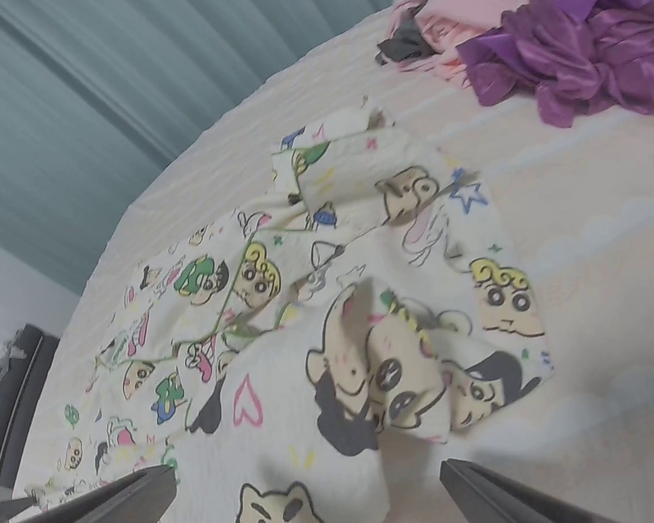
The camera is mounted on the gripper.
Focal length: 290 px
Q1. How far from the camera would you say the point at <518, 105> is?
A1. 22.3 cm.

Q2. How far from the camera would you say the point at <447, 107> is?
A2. 27.3 cm.

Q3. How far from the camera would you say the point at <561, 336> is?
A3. 11.0 cm.

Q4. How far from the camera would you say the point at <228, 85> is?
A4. 129.1 cm.

